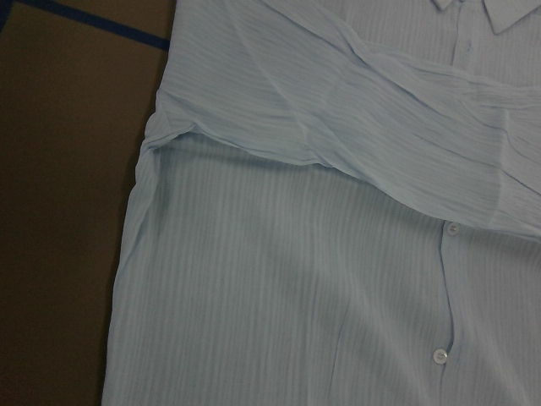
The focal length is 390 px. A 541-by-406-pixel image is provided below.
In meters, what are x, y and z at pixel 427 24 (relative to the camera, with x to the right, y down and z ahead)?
(0.152, -0.176, 0.382)

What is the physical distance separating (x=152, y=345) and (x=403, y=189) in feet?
0.765

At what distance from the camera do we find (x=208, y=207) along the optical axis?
0.303m

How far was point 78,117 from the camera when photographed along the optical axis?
11.52 inches

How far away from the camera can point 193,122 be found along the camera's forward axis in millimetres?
302

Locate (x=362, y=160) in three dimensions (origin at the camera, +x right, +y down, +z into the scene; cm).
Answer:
(7.7, -3.8, 33.2)

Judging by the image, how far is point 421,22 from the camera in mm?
381

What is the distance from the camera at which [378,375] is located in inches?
12.06

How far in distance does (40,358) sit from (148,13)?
27.0 centimetres

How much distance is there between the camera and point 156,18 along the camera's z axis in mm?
321

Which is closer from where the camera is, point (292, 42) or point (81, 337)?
point (81, 337)

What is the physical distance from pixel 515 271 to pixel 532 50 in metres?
0.234

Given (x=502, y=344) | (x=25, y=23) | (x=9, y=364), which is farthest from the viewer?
(x=502, y=344)

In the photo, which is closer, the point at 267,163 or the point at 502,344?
the point at 267,163

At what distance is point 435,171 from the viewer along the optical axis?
348 millimetres

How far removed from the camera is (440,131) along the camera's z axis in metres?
0.361

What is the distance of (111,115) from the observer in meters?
0.298

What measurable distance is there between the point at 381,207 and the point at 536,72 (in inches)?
9.43

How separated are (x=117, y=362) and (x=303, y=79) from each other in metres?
0.262

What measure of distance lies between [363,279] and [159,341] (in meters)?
0.165

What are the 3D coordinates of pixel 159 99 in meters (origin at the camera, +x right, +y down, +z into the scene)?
(-0.086, -0.081, 0.302)

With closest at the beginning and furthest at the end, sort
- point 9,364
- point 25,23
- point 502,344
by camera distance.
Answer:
point 9,364
point 25,23
point 502,344
